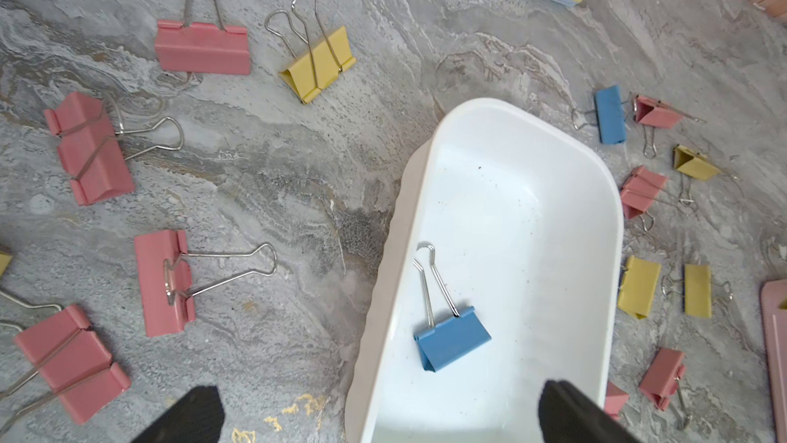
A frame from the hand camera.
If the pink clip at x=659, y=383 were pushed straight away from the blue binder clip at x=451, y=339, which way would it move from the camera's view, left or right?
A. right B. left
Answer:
A.
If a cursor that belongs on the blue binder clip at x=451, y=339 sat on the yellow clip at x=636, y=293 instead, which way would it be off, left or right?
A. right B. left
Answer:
A.
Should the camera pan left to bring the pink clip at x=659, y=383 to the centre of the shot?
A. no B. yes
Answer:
A.
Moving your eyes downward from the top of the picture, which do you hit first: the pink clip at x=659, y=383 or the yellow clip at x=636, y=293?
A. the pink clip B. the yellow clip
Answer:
B.
